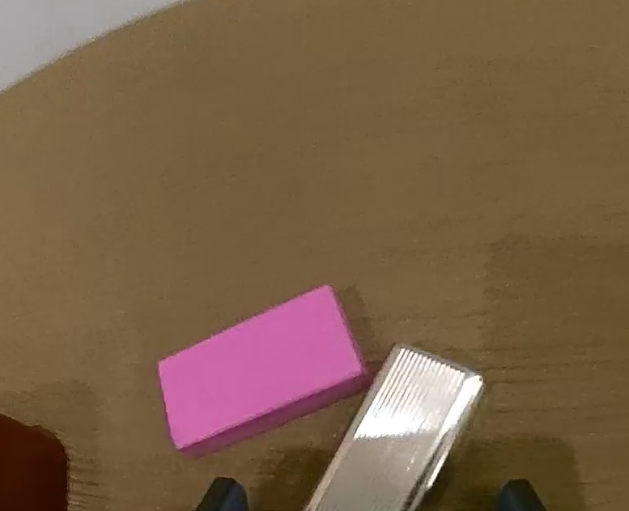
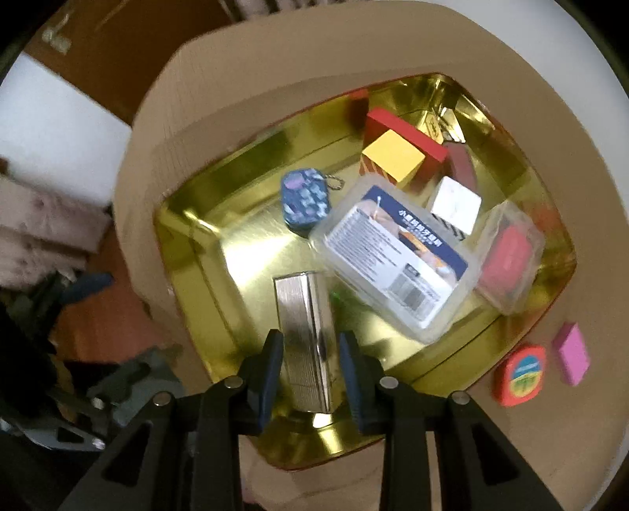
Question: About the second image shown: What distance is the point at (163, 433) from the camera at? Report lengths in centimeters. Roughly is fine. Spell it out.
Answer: Five centimetres

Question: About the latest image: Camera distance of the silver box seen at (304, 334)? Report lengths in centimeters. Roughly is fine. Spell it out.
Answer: Twelve centimetres

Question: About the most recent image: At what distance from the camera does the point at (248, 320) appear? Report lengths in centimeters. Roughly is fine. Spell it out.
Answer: Sixteen centimetres

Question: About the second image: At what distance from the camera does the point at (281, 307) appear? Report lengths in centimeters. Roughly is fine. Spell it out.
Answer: Twelve centimetres

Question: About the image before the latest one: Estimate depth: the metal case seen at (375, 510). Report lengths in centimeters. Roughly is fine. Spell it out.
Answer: Twelve centimetres

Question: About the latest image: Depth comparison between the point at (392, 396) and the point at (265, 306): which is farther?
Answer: The point at (265, 306)

